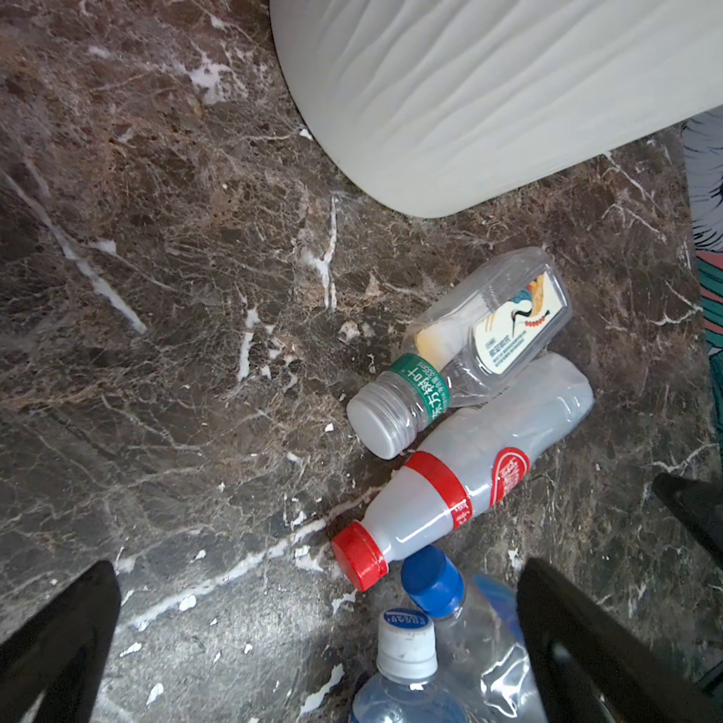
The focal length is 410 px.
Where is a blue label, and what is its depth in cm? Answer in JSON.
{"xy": [405, 619], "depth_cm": 22.1}
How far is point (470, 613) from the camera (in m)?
0.229
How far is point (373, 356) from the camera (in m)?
0.271
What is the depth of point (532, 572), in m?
0.090
